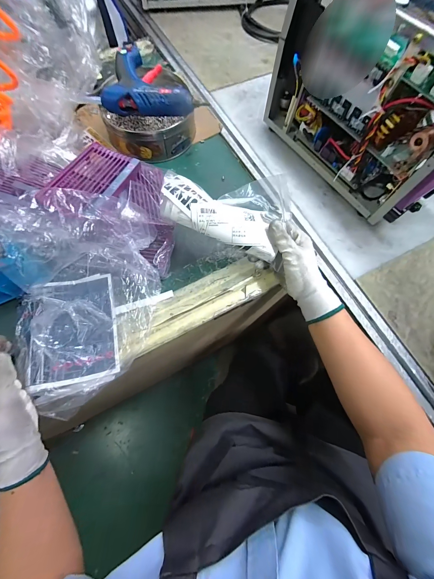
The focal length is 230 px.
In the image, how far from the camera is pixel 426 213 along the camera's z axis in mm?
469

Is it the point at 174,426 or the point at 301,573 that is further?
the point at 174,426

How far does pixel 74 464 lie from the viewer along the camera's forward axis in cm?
94.6

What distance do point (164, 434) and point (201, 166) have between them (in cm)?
103.0

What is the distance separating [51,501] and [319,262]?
535 millimetres

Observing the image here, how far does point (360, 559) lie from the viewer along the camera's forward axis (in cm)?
19.3

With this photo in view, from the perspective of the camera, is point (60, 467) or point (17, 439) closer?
point (17, 439)

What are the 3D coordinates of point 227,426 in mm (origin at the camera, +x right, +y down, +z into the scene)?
(23, 284, 473)

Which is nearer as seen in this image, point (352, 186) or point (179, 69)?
point (352, 186)

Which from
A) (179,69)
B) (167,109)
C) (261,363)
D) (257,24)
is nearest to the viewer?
(167,109)

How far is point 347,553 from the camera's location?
0.196 meters

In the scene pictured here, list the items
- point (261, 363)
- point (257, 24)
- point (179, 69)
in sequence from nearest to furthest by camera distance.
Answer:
point (261, 363), point (179, 69), point (257, 24)

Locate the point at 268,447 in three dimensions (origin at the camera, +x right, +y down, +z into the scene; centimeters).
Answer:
(10.5, 31.9, 46.1)

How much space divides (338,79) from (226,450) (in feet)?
2.274

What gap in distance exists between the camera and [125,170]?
1.237 ft

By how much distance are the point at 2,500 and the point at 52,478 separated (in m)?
0.051

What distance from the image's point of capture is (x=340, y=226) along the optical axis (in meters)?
0.454

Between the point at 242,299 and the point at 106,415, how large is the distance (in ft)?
3.202

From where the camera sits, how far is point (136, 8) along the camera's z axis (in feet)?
2.433

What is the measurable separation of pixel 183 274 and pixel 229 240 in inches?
4.20

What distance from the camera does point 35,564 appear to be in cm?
26.8

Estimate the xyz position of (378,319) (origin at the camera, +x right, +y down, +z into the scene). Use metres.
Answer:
(0.278, 0.052, 0.393)

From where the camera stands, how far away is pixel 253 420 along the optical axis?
473 millimetres
